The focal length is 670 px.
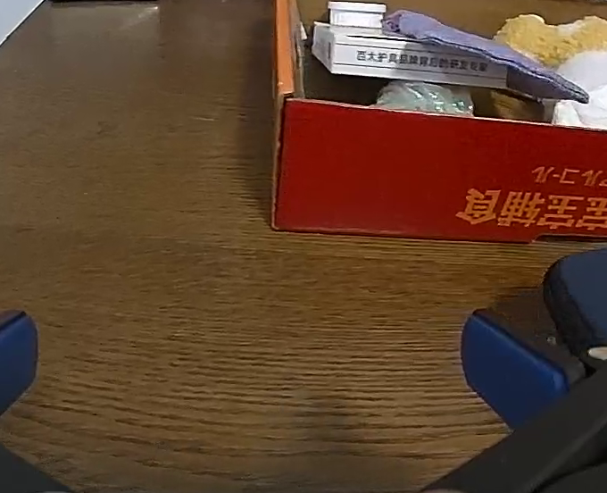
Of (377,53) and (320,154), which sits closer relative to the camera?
(320,154)

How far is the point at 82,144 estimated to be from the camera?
35.5 centimetres

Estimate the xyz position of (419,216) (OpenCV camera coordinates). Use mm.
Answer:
(54, -13, 309)

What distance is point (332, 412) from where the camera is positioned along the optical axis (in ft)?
0.78

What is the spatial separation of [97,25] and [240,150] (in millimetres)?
211

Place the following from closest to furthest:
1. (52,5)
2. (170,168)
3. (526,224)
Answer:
(526,224)
(170,168)
(52,5)

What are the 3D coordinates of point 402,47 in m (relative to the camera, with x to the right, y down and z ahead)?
(0.052, -0.100, 0.328)

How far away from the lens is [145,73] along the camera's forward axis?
1.403 feet

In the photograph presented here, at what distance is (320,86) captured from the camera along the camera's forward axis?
0.38m

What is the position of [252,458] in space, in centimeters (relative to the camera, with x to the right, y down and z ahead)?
(-1.6, 7.3, 22.0)

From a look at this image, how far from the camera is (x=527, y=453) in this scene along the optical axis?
7.5 cm

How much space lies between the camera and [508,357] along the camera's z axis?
0.12 meters

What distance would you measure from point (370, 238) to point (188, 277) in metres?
0.09

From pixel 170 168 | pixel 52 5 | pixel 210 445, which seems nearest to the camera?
pixel 210 445

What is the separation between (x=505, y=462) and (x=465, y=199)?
0.24 meters

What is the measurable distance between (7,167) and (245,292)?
15.5 cm

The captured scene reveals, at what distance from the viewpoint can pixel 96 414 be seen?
0.23 m

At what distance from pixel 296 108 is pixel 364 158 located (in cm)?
3.8

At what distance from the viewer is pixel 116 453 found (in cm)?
21.4

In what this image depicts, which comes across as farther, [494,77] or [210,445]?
[494,77]

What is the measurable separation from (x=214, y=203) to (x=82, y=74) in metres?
0.17

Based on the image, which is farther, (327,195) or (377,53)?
(377,53)

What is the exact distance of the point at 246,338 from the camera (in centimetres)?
26.2
